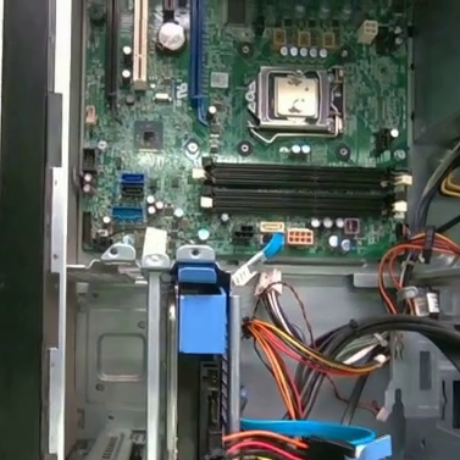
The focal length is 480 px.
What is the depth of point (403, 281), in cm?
34.9
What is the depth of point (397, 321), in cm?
30.2
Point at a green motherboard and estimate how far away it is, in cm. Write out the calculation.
Pixel: (232, 109)
Endpoints: (84, 129), (408, 129)
Apparent size = 408 − 84 = 324 px
Actual size ≈ 24.3 cm
Distance from the camera = focal length × actual size / apparent size = 480 × 24.3 / 324 = 36.0 cm
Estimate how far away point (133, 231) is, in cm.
35.1
